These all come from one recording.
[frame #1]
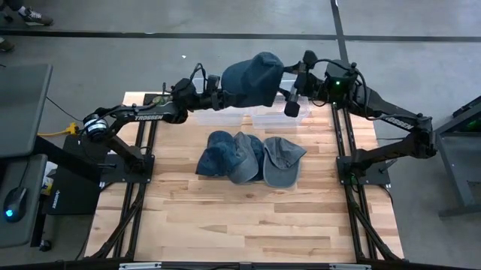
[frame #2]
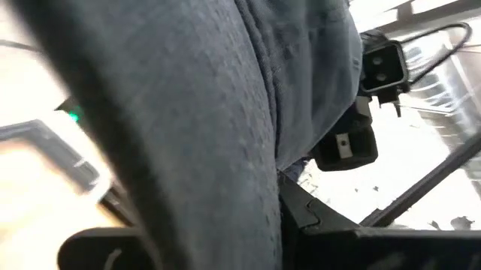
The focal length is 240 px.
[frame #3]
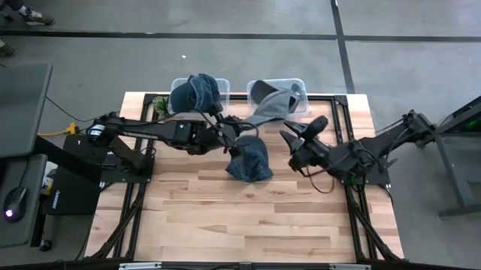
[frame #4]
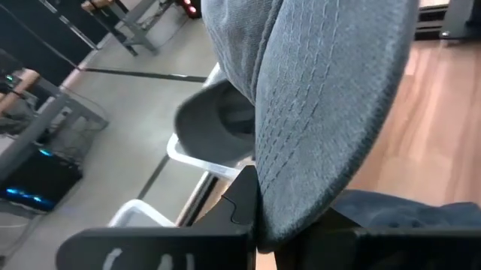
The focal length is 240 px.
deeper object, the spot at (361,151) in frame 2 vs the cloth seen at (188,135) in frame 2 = spot at (361,151) in frame 2
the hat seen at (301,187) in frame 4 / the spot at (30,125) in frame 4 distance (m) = 2.976
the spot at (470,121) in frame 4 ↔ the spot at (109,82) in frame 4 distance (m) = 3.942
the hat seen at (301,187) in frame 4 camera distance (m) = 0.066
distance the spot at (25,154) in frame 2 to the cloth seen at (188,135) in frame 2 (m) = 0.565
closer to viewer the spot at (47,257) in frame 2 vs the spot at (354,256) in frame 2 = spot at (354,256) in frame 2
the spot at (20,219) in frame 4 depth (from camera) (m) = 2.465
